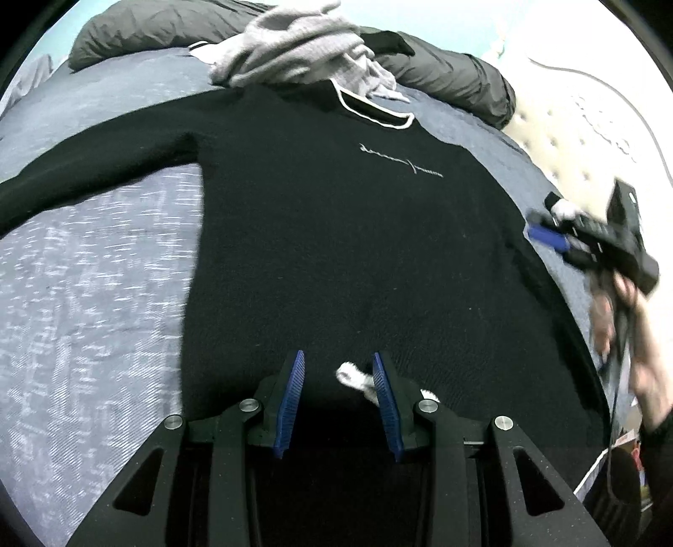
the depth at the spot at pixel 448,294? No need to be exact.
Approx. 18 centimeters.
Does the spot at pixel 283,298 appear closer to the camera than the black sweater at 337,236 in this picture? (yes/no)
Yes.
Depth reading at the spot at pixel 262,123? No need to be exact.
Approx. 21 centimeters.
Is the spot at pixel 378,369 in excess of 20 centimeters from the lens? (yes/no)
No.
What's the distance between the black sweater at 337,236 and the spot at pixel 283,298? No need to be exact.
Approx. 6 centimeters.
